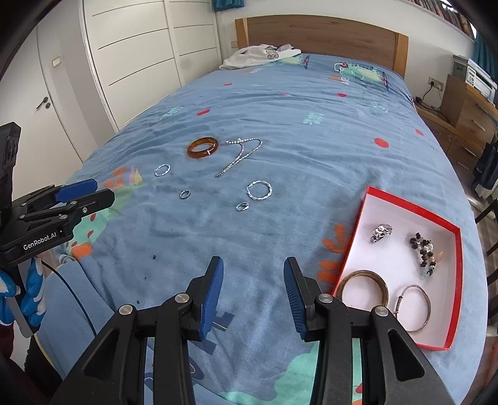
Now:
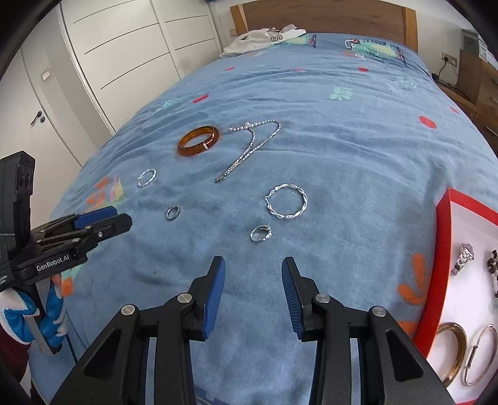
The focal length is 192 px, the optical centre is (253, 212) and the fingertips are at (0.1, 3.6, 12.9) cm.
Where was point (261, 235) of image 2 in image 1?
[242, 207]
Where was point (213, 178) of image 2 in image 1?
[214, 174]
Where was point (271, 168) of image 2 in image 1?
[251, 171]
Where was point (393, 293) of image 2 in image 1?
[319, 243]
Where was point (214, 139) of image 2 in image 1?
[214, 148]
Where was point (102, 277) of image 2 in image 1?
[124, 236]
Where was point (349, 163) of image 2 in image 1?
[302, 170]
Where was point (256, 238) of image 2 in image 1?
[239, 209]
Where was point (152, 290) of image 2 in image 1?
[170, 241]
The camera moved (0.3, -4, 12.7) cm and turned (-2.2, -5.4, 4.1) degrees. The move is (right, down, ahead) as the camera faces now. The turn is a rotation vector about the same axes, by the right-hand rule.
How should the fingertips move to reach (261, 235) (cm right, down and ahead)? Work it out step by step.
Match in image 1: (242, 207)
Lens distortion: small
Corrected for the turn = (242, 207) rotated by (2.2, 5.4, -4.1) degrees = (260, 200)
Shift in y = 200 - 235 = -35 px
Pixels from centre = 200 - 212 = -12 px
Depth = (focal length · move down - pixels from centre · move ahead) / shift = (192 · (-4) - (-12) · 12.7) / (-35) = (-768 - (-152.4)) / (-35) = -615.6 / (-35) = 17.6 cm
Right of the camera = (x - centre x) · depth / focal length = (261 - 253) · 17.6 / 192 = 0.7 cm
Down from the camera = (y - centre y) · depth / focal length = (235 - 212) · 17.6 / 192 = 2.1 cm
From the fingertips = (right, down, depth) - fingertips = (0.7, 2.1, 17.6) - (0.1, 3.6, 12.9) = (0.6, -1.5, 4.7) cm
Would closing now pinch that exact spot? no
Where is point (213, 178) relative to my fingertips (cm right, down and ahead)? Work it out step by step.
Match in image 1: (214, 174)
Lens distortion: small
Corrected for the turn = (214, 174) rotated by (2.2, 5.4, -4.1) degrees = (229, 169)
Shift in x = 229 - 213 = 16 px
Pixels from centre = 229 - 253 = -24 px
Depth = (focal length · move right - pixels from centre · move ahead) / shift = (192 · 0.3 - (-24) · 12.7) / 16 = (57.6 - (-304.8)) / 16 = 362.4 / 16 = 22.6 cm
Right of the camera = (x - centre x) · depth / focal length = (213 - 253) · 22.6 / 192 = -4.7 cm
Down from the camera = (y - centre y) · depth / focal length = (178 - 212) · 22.6 / 192 = -4.0 cm
From the fingertips = (right, down, depth) - fingertips = (-4.7, -4.0, 22.6) - (0.1, 3.6, 12.9) = (-4.8, -7.6, 9.7) cm
Would closing now pinch that exact spot? no
